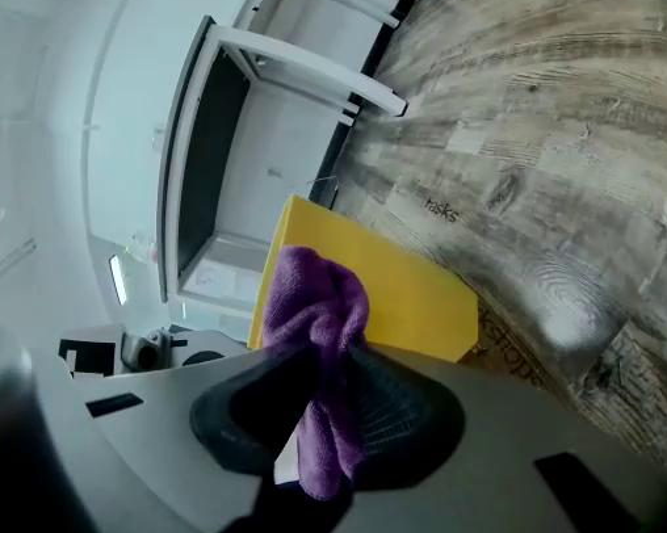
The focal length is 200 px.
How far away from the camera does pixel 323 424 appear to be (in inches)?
4.15

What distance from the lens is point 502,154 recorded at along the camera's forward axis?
0.242m

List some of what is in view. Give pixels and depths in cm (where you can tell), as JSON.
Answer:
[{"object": "cloth", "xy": [315, 302], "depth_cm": 11.7}, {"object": "bin", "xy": [405, 294]}]

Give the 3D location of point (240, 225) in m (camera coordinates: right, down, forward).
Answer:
(-0.721, -0.312, 1.427)

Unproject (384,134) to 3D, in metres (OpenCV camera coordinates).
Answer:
(0.208, -0.528, 0.682)

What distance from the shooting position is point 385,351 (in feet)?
0.312

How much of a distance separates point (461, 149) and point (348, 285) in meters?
0.417

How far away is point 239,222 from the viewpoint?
4.635 ft

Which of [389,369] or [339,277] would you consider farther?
[339,277]

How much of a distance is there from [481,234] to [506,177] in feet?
0.334

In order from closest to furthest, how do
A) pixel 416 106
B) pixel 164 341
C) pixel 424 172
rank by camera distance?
pixel 164 341 → pixel 424 172 → pixel 416 106

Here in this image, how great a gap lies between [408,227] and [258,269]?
117.7 centimetres

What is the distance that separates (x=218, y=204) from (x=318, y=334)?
152.6 cm

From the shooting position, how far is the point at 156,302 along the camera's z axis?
2.832 m

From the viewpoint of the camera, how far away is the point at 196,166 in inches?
27.94

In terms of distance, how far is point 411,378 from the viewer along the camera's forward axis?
2.68 inches

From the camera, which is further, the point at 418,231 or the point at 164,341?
the point at 418,231

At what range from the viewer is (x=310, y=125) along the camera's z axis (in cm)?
112.6
